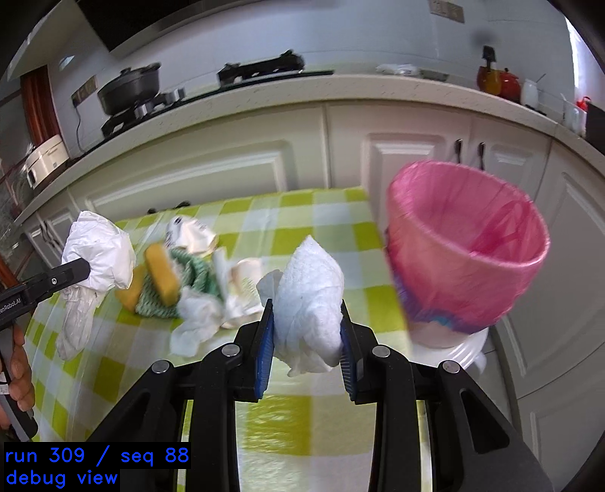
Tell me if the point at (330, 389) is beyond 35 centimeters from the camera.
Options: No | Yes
No
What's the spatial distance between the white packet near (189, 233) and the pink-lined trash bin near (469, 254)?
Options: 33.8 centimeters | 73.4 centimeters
33.8 centimeters
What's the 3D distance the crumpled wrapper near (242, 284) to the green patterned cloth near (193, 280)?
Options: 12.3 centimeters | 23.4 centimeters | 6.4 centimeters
6.4 centimeters
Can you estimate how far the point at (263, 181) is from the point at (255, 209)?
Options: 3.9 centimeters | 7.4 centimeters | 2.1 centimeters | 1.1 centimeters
7.4 centimeters
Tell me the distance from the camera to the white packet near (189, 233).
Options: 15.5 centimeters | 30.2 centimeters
30.2 centimeters
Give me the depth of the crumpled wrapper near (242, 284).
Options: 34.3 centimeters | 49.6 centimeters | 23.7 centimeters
23.7 centimeters
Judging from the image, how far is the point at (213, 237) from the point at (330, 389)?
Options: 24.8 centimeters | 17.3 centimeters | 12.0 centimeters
24.8 centimeters
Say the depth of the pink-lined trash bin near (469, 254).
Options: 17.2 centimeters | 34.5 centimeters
17.2 centimeters
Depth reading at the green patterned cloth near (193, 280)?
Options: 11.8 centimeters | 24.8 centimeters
24.8 centimeters
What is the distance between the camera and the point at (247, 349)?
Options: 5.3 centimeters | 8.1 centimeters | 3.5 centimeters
8.1 centimeters
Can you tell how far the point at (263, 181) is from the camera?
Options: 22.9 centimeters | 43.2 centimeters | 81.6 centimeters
43.2 centimeters
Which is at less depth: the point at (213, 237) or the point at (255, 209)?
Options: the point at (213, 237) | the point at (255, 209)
the point at (213, 237)
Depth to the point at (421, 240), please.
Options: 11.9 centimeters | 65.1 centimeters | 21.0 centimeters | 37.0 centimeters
21.0 centimeters
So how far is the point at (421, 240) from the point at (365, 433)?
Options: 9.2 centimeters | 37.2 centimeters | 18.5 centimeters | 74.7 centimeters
18.5 centimeters
